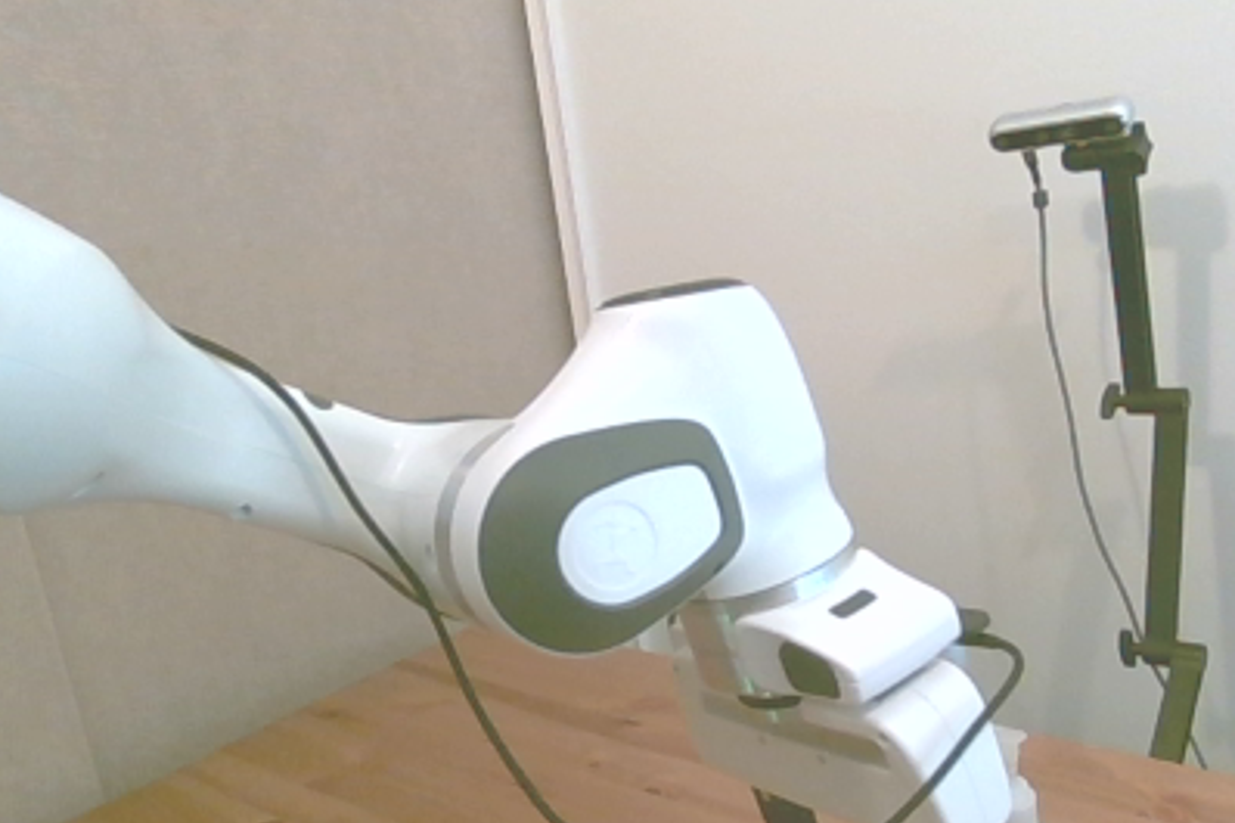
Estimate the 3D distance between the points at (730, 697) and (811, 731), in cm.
6.1
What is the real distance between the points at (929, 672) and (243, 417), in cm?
30.2
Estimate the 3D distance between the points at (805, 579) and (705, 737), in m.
0.16
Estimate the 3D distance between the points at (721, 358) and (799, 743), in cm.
18.8
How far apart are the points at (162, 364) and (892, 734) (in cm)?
31.1
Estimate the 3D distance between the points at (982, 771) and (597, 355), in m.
0.23
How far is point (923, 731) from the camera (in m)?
0.48
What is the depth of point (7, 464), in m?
0.37
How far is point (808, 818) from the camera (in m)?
0.62
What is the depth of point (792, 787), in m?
0.58
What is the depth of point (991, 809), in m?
0.49
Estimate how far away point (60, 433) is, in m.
0.38
